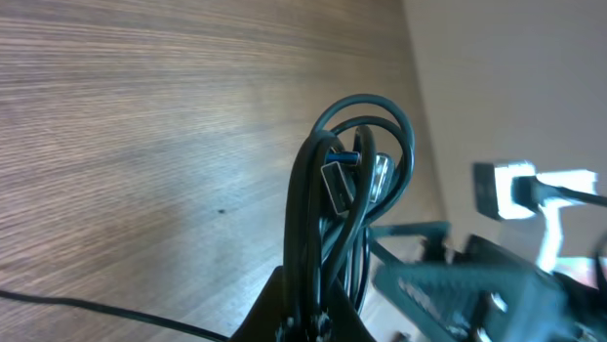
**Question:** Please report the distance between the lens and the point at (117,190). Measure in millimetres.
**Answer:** 230

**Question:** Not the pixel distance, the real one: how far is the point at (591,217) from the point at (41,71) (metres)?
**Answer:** 0.920

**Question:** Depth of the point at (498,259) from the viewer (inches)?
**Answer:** 7.4

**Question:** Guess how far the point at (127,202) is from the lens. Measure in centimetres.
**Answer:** 23.4

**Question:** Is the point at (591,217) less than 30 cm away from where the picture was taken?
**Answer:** no

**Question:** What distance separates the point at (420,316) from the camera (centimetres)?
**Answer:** 18.1

